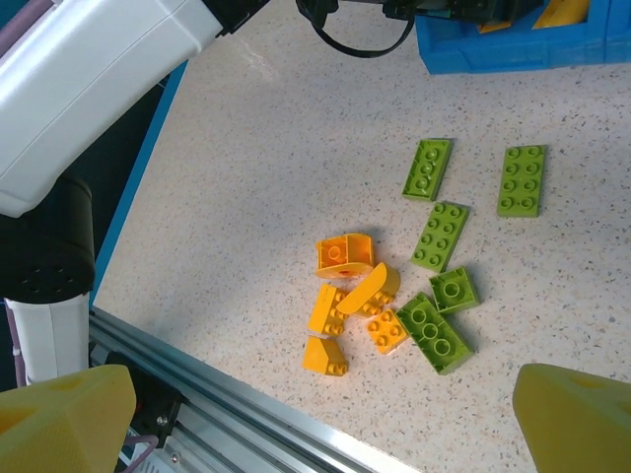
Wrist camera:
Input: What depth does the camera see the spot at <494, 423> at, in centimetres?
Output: 29.3 cm
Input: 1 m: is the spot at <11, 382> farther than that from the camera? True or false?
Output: False
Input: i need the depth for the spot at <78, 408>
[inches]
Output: 2.9 in
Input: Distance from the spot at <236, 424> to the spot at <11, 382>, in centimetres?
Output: 52.8 cm
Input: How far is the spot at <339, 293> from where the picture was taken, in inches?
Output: 14.9 in
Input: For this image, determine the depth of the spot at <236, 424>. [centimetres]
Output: 43.9 cm
